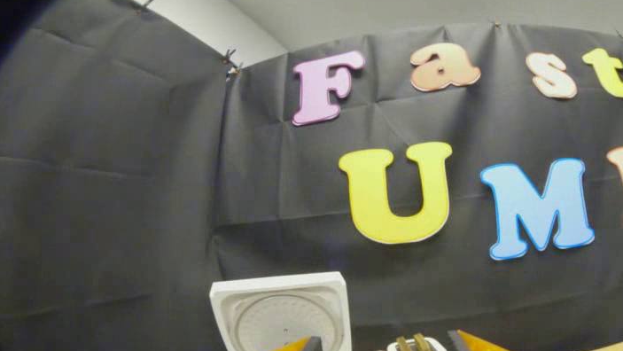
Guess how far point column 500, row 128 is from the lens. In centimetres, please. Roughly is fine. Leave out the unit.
74

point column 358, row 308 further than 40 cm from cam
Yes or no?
yes

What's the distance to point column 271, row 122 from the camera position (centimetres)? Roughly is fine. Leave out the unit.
111

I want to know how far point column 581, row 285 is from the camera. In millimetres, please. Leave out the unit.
493

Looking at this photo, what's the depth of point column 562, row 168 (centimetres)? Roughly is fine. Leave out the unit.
61

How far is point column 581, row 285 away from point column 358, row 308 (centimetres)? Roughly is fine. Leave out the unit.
74

